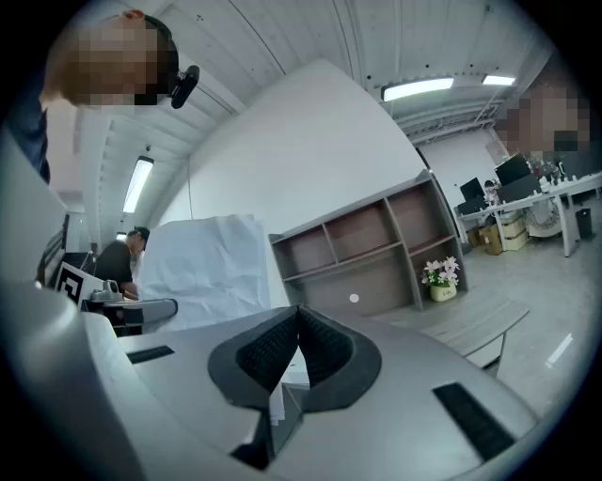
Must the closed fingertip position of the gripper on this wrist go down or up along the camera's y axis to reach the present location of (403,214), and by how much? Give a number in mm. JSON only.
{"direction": "up", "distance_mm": 178}

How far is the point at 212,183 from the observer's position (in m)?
1.257

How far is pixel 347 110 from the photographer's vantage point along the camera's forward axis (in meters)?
0.755

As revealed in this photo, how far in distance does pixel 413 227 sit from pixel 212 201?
1603 millimetres

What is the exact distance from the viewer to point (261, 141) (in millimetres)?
1025

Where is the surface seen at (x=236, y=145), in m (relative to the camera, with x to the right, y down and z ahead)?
(-0.612, -0.898, 1.149)

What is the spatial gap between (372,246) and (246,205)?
919 mm

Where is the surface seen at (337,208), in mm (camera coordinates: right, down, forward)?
(208, -176, 787)

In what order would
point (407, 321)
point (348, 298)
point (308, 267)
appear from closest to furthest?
point (407, 321)
point (348, 298)
point (308, 267)

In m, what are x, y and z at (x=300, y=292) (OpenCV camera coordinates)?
(-0.001, 0.336, 0.852)

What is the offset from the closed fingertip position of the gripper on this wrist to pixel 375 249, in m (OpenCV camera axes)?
(0.372, -0.001, 0.537)

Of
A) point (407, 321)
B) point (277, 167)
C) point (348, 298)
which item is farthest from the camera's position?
point (277, 167)

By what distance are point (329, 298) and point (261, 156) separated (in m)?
1.131

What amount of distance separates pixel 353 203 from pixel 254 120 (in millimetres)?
1218

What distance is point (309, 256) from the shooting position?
0.837 m

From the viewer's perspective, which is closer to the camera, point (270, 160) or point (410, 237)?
point (410, 237)

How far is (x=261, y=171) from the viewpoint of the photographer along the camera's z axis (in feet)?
3.316

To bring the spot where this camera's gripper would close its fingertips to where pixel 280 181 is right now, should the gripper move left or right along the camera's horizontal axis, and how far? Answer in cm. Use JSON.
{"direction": "left", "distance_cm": 13.0}

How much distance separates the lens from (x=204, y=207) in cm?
129.0

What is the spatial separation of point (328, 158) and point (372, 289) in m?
0.815

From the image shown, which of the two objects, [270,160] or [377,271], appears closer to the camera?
[377,271]

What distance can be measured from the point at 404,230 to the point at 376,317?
1.537 ft

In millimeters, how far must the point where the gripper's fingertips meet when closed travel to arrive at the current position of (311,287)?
759

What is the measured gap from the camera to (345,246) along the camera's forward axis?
0.759 metres

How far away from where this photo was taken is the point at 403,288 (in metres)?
0.628

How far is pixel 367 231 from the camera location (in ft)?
2.349

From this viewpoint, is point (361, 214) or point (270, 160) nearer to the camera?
point (361, 214)
